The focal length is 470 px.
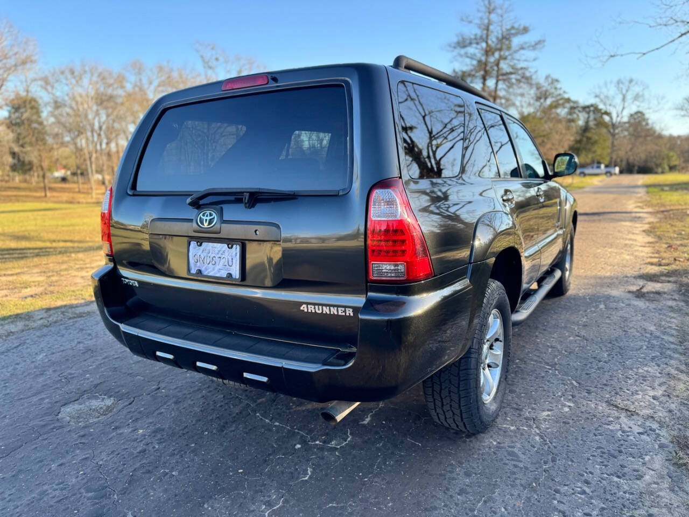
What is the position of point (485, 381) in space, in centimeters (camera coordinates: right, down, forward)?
(85, 75, 283)

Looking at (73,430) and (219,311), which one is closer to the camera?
(219,311)

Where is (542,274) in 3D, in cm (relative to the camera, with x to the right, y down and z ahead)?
(194, 16, 459)

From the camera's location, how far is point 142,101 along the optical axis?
4238 cm

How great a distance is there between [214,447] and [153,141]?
6.19 feet

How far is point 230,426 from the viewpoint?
291 cm

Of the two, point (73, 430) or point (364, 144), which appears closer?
point (364, 144)

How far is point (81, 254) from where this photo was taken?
30.9 ft

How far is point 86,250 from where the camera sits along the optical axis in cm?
1016

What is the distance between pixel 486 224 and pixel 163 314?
1.94 metres

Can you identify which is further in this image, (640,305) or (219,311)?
(640,305)

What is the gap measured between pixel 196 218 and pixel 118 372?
2.02 metres

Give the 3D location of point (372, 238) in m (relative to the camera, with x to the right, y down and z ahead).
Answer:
(0.12, -0.09, 2.01)

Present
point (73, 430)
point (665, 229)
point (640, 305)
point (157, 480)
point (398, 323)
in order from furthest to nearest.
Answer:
point (665, 229)
point (640, 305)
point (73, 430)
point (157, 480)
point (398, 323)

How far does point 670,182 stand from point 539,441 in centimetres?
4529

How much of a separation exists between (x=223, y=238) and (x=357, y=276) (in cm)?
74

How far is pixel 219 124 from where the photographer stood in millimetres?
2627

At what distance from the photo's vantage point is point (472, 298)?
2426 mm

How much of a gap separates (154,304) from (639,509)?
8.82ft

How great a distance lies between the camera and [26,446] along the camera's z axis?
2.72m

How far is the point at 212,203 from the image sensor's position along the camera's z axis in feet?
7.75

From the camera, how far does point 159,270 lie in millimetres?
2646

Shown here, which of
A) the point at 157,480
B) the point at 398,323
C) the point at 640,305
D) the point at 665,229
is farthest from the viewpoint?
the point at 665,229
